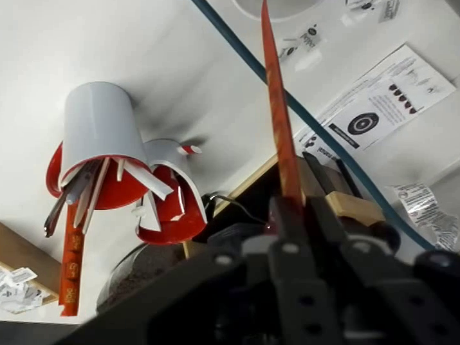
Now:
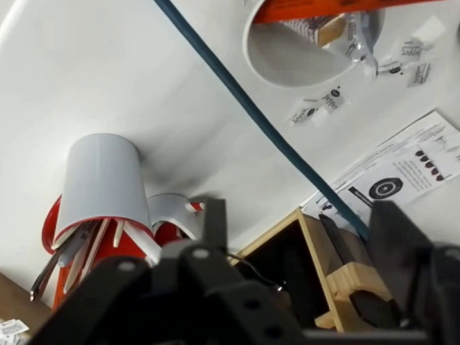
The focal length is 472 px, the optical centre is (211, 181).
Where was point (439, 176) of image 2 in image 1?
[411, 108]
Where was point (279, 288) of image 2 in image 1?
[269, 225]
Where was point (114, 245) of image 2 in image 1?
[118, 180]
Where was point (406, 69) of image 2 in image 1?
[376, 5]
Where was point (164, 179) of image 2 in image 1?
[157, 124]
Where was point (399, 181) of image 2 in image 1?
[375, 115]
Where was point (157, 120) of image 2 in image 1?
[147, 66]
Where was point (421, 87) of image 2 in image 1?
[391, 21]
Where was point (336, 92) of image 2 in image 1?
[313, 30]
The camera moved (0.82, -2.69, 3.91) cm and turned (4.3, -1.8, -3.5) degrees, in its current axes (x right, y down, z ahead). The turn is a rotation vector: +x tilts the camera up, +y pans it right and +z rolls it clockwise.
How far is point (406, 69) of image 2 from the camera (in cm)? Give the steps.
Same point in image 1: (376, 5)
Lens distortion: small
Corrected for the turn = (376, 5) rotated by (-4.3, 1.8, 3.5) degrees = (398, 53)
Parallax in y = 53 - 69 = -16 px
Pixels from centre = 53 - 181 = -128 px
Depth = (focal length × move down - pixels from centre × move ahead) / parallax = (472 × (-2.69) - (-128) × 3.91) / (-16) = (-1269.68 - (-500.48)) / (-16) = -769.2 / (-16) = 48.1 cm
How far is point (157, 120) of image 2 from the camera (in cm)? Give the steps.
Same point in image 1: (147, 66)
Lens distortion: small
Corrected for the turn = (147, 66) rotated by (-4.3, 1.8, 3.5) degrees = (169, 100)
Parallax in y = 100 - 120 = -20 px
Pixels from centre = 100 - 181 = -81 px
Depth = (focal length × move down - pixels from centre × move ahead) / parallax = (472 × (-2.69) - (-81) × 3.91) / (-20) = (-1269.68 - (-316.71)) / (-20) = -952.97 / (-20) = 47.6 cm
